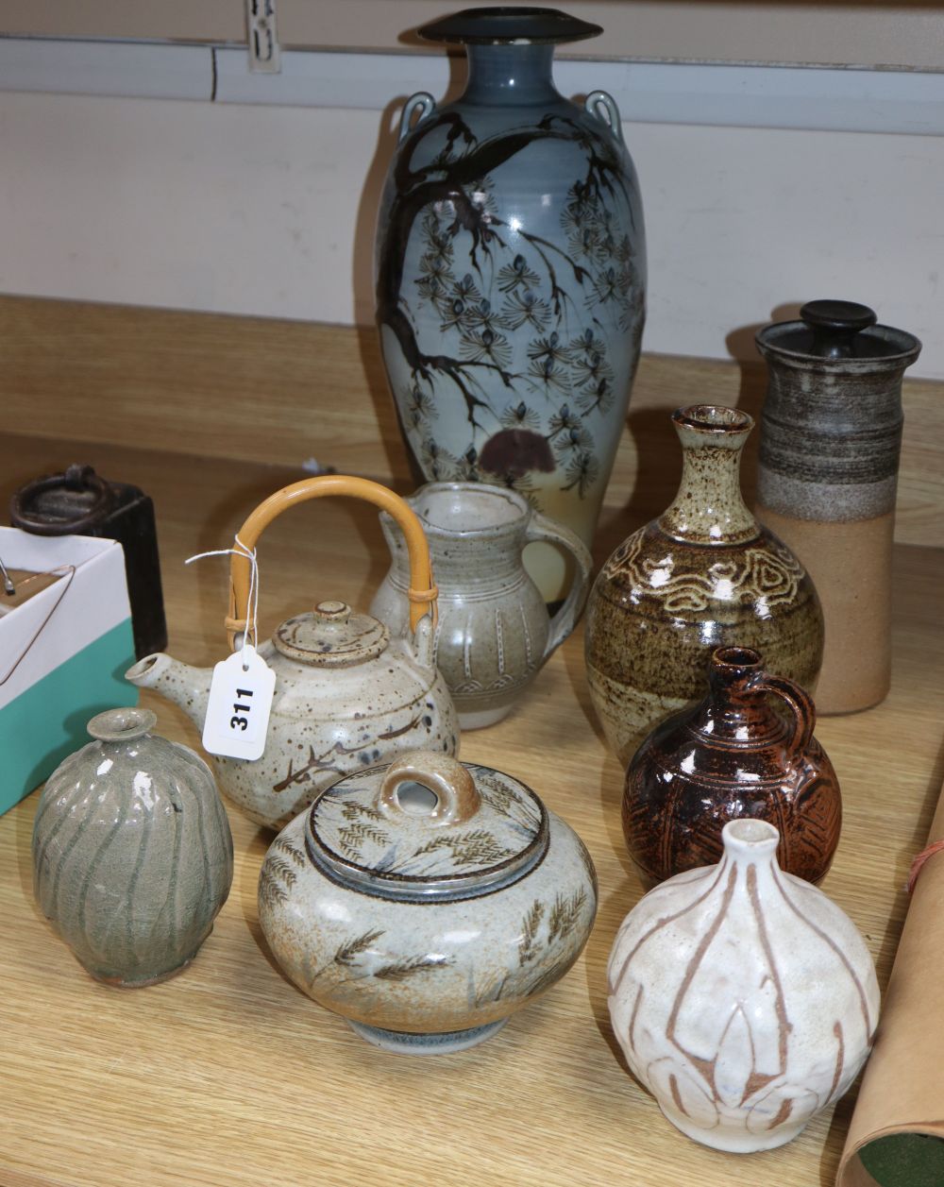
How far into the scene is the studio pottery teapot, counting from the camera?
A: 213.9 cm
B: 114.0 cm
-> B: 114.0 cm
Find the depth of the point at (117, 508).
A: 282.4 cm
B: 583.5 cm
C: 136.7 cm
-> C: 136.7 cm
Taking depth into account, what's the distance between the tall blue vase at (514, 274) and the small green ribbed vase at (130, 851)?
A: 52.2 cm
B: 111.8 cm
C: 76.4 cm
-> A: 52.2 cm
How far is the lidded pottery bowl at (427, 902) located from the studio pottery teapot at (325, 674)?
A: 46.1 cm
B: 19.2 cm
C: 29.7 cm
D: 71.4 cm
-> B: 19.2 cm
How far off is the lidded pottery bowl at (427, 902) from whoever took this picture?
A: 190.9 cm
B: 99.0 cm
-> B: 99.0 cm
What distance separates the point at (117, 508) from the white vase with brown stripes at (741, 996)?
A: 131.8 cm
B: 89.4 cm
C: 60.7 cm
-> C: 60.7 cm
